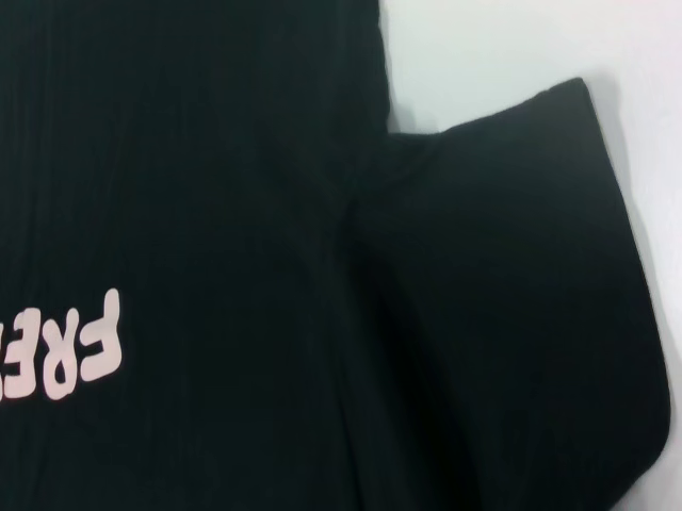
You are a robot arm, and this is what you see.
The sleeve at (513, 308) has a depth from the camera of 9 inches.
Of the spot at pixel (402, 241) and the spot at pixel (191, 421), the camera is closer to the spot at pixel (402, 241).
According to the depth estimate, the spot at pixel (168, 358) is 13 inches from the camera.
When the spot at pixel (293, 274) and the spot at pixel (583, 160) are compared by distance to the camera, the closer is the spot at pixel (583, 160).
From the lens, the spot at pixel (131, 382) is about 13 inches away.
